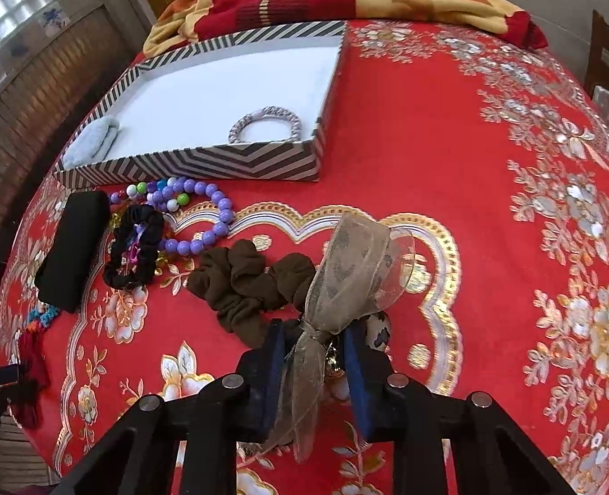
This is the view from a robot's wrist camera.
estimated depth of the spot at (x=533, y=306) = 12.0 cm.
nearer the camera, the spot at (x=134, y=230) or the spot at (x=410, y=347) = The spot at (x=410, y=347).
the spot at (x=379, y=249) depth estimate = 12.2 cm.
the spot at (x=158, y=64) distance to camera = 31.6 cm.
